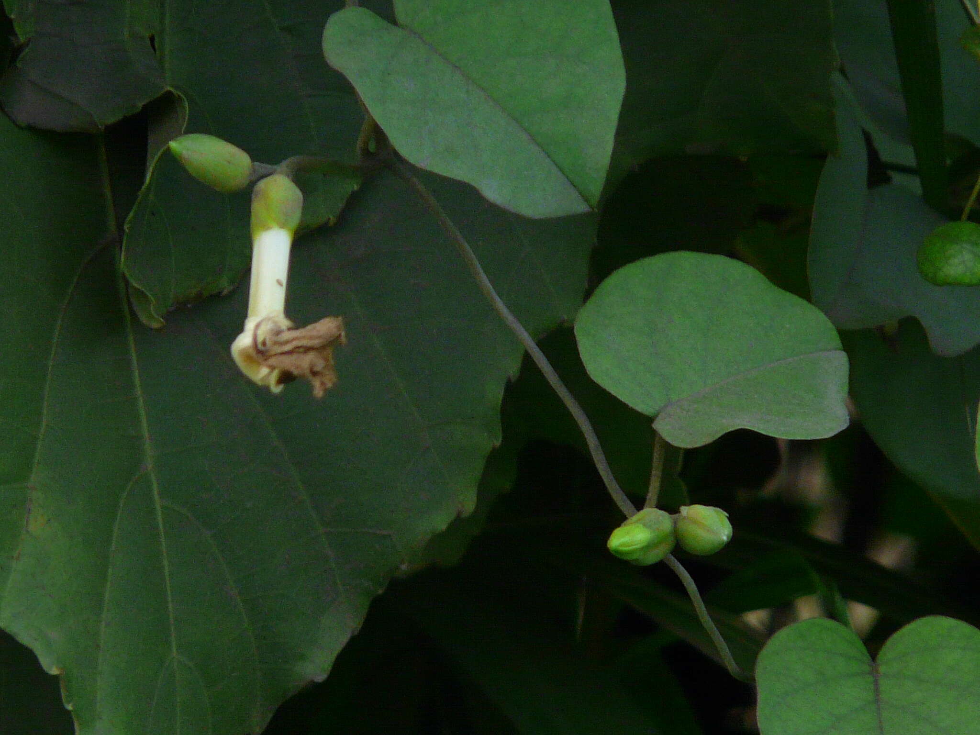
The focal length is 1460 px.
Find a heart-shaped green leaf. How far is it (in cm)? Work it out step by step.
Position in the image: (712, 350)
Endpoints: (581, 311), (846, 391)
Span in pixels = sqrt((846 - 581)**2 + (391 - 311)**2) = 277 px
True span ~ 6.5 cm
Depth = focal length * true span / span in pixels = 1460 * 6.5 / 277 = 34.3 cm
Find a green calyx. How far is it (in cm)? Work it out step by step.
Position in the image: (214, 161)
Endpoints: (172, 140), (250, 179)
Span in pixels = sqrt((250 - 172)**2 + (179 - 140)**2) = 87 px
True span ~ 1.8 cm
Depth = focal length * true span / span in pixels = 1460 * 1.8 / 87 = 30.2 cm
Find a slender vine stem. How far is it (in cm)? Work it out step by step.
Position in the image: (573, 406)
Endpoints: (392, 156), (749, 677)
Span in pixels = sqrt((749 - 392)**2 + (677 - 156)**2) = 632 px
True span ~ 14.2 cm
Depth = focal length * true span / span in pixels = 1460 * 14.2 / 632 = 32.8 cm
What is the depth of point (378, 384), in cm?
40.0
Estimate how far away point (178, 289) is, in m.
0.375
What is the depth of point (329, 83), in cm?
38.6
